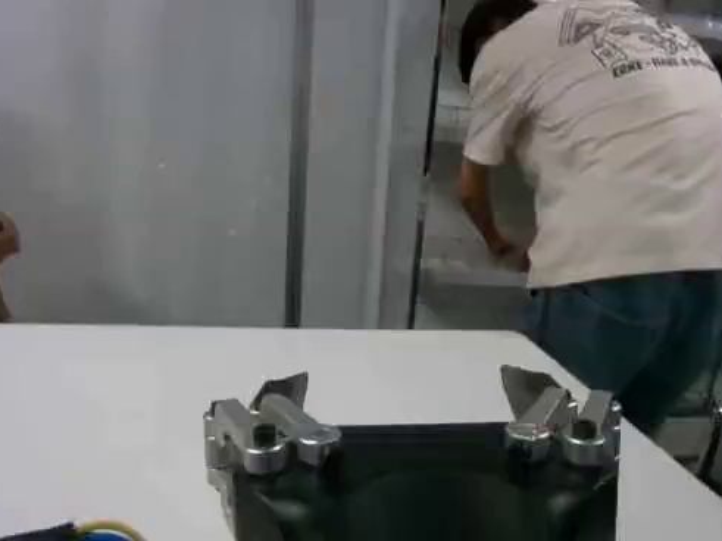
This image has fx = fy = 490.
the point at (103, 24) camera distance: 162cm
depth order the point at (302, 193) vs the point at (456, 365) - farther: The point at (302, 193)
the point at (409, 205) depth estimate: 122cm
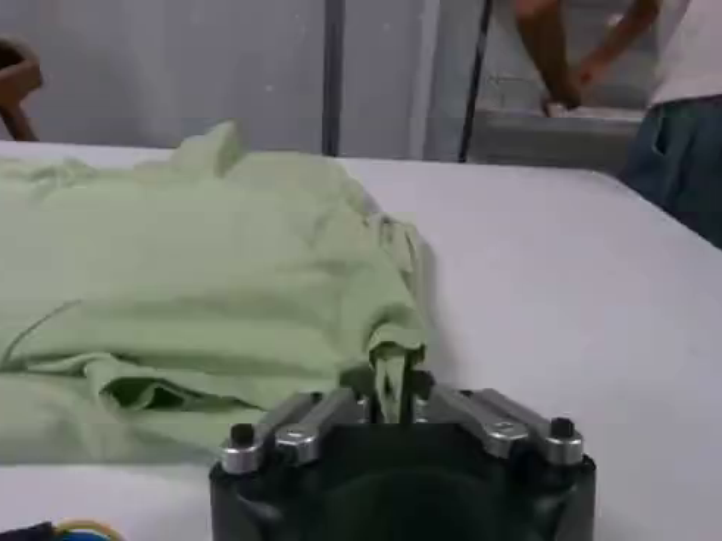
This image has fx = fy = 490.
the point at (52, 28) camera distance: 157cm
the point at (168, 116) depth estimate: 173cm
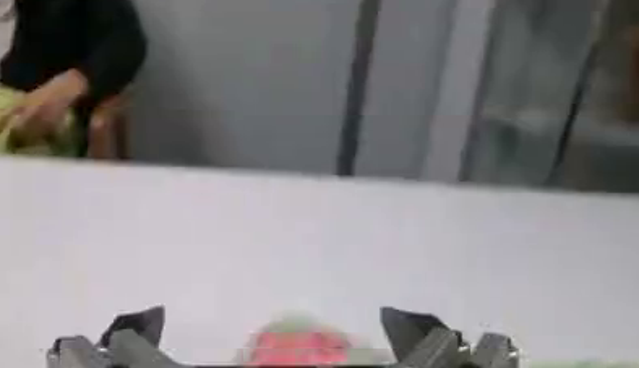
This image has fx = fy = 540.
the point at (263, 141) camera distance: 191cm
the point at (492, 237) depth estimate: 55cm
